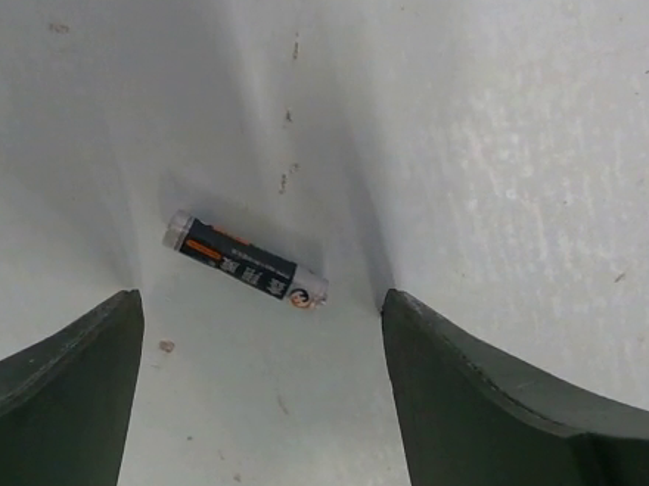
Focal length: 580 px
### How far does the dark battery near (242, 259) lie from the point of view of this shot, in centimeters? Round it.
approximately 15 cm

